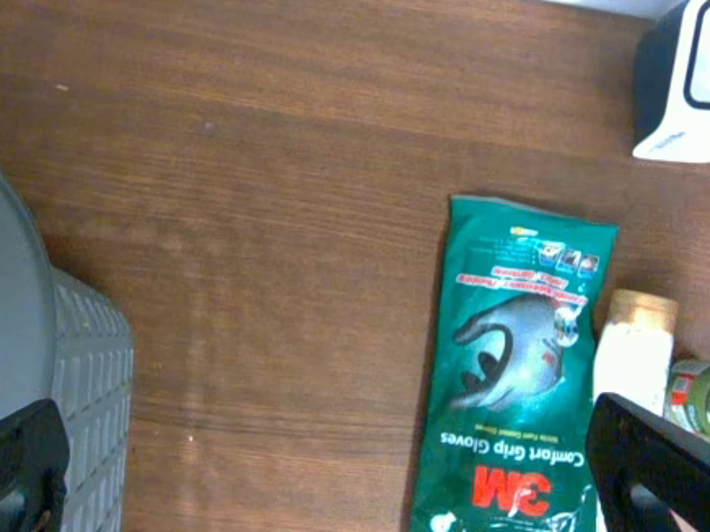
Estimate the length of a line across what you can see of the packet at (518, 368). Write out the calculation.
Real span ≈ 12.4 cm
Opposite edges: (435, 363), (590, 374)
Span in pixels = sqrt((590 - 435)^2 + (374 - 363)^2) = 155 px
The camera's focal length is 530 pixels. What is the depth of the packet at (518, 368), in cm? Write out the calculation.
Depth = focal length * real span / span in pixels = 530 * 12.4 / 155 = 42.4 cm
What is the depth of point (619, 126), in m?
0.486
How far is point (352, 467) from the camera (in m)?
0.419
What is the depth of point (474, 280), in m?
0.434
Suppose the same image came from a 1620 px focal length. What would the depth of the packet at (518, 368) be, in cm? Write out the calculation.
Depth = focal length * real span / span in pixels = 1620 * 12.4 / 155 = 129.6 cm
